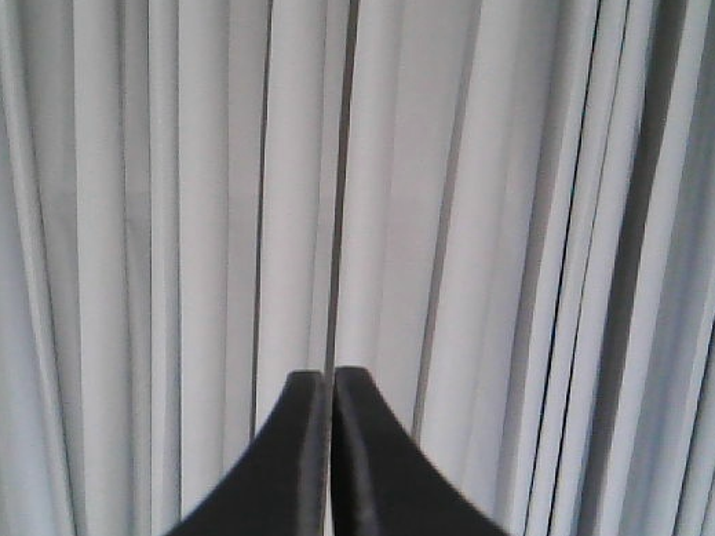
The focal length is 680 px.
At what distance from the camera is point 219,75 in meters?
0.857

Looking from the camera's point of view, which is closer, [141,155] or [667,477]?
[141,155]

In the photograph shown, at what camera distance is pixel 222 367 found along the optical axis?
38.10 inches

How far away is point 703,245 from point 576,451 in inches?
13.57

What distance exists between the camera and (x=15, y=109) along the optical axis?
81.7 centimetres

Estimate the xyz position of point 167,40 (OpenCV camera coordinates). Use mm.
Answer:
(-239, -288, 848)

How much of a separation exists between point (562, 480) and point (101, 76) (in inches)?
33.80

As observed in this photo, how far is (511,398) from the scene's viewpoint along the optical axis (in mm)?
1030

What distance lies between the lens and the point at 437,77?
0.943 m

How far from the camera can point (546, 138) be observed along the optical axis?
0.972 meters

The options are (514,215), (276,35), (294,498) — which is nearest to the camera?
(294,498)

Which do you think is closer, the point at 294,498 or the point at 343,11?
the point at 294,498

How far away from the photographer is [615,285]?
100.8 cm

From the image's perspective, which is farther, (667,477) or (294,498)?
(667,477)

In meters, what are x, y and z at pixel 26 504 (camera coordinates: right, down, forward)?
(-0.468, 0.336, 0.967)

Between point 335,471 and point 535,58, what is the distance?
922 millimetres

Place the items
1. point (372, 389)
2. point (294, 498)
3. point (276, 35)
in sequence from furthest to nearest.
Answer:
point (276, 35), point (372, 389), point (294, 498)

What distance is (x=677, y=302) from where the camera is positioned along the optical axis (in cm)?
100.5

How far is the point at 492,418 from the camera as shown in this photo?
1.054 m

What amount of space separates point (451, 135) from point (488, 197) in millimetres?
111

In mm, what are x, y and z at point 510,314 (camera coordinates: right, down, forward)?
(225, 69, 1016)

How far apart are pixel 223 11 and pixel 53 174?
30.5 cm

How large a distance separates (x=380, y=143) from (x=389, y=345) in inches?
11.74
